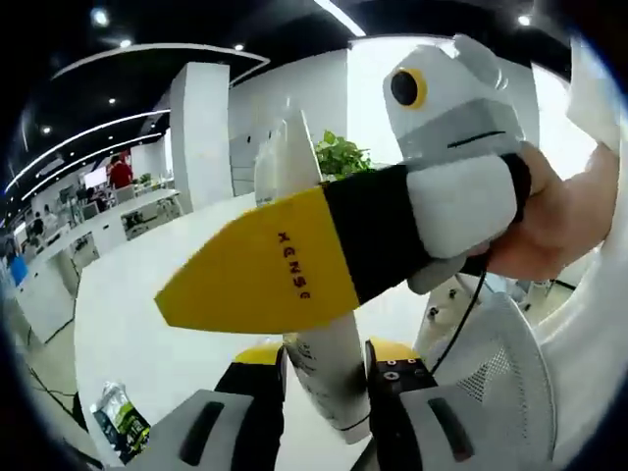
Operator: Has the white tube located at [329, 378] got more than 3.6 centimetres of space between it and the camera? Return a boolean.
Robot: true
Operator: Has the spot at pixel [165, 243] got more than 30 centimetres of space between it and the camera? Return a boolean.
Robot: true
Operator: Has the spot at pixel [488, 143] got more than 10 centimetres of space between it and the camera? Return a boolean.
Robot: false
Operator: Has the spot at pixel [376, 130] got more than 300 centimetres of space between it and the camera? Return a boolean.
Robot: false
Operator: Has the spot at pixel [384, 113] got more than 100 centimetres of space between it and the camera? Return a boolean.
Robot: true
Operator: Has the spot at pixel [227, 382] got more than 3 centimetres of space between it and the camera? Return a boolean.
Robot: true
